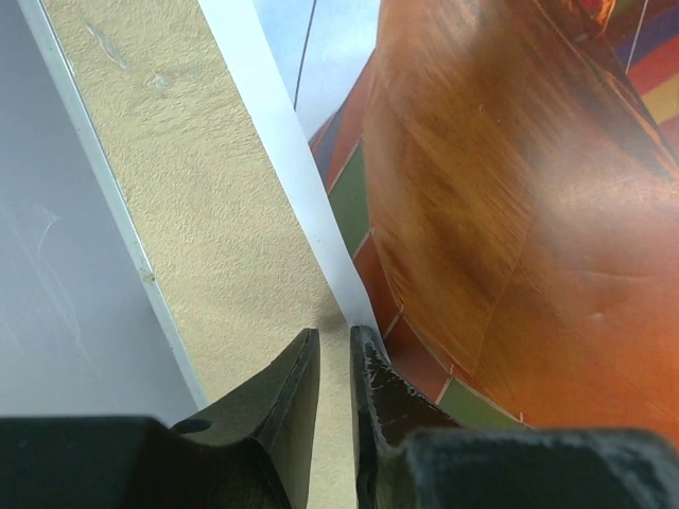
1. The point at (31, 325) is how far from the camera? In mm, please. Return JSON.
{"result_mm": 187}
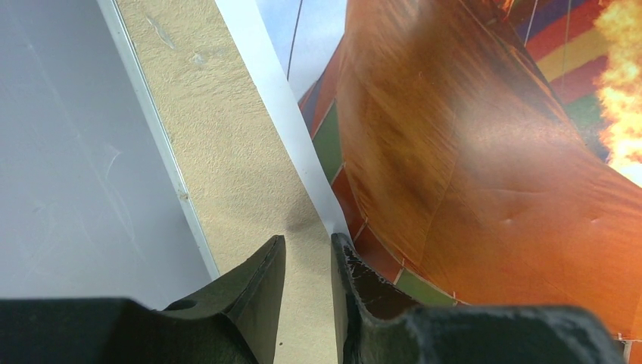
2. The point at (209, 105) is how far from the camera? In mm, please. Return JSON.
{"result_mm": 135}
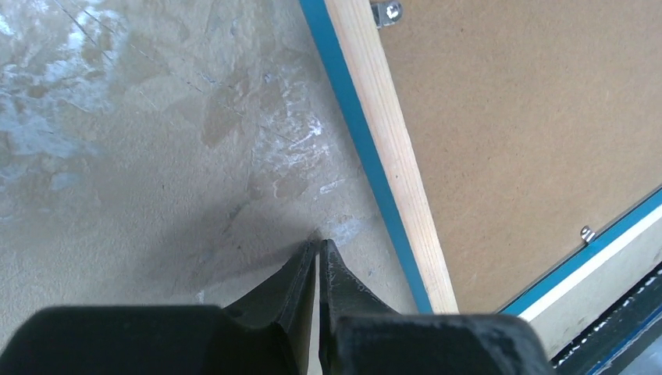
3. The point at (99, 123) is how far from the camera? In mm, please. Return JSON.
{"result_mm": 103}
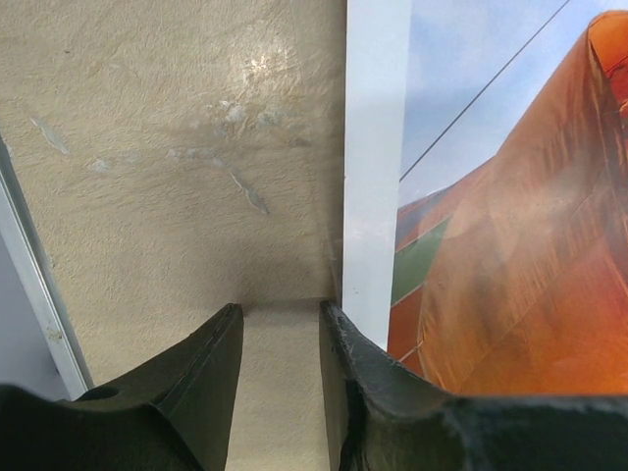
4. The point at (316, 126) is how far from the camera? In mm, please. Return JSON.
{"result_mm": 124}
